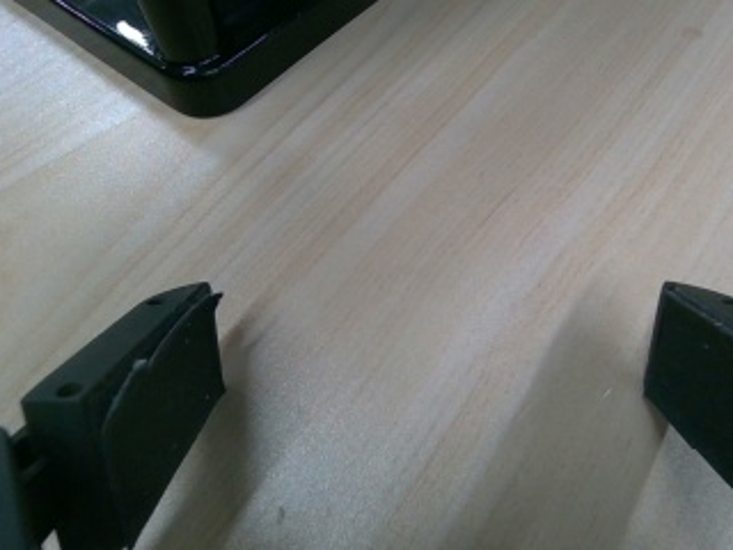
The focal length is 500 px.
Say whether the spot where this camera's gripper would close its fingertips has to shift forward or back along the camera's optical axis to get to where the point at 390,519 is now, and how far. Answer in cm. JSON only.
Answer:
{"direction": "back", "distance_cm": 2.4}

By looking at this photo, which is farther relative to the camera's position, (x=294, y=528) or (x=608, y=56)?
(x=608, y=56)

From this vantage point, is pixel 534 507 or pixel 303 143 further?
pixel 303 143

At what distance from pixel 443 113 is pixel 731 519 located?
0.110m

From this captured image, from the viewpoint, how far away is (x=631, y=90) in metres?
0.138

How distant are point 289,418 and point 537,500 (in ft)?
0.161

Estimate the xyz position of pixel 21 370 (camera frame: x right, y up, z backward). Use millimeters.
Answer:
(-70, -19, -104)

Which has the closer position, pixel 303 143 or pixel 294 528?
pixel 294 528

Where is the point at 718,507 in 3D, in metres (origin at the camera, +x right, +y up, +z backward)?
(0.065, -0.043, -0.088)

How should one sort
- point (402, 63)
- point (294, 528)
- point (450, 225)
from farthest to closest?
1. point (402, 63)
2. point (450, 225)
3. point (294, 528)

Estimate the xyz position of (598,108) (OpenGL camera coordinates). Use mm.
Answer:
(64, 46, -135)

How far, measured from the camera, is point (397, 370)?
0.102 m

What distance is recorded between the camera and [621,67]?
0.142 m

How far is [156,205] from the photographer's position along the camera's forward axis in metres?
0.122

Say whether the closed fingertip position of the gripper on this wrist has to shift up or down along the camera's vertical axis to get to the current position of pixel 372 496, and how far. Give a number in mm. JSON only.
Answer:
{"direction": "down", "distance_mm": 33}

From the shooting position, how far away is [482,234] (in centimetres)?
11.7

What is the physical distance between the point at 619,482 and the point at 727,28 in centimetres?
14.5

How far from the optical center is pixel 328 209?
0.121 meters

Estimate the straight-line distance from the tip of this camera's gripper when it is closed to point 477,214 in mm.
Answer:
26

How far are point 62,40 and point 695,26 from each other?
0.193 meters

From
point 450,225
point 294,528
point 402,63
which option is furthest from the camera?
point 402,63

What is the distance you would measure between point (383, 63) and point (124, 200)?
0.263 feet

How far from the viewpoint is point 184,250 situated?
0.116 meters

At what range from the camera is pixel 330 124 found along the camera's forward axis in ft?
0.437

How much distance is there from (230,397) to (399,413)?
34 millimetres

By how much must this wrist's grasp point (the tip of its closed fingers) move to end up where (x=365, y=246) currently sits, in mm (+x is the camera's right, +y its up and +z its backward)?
(-14, 14, -3)

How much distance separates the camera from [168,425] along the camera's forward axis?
0.237 feet
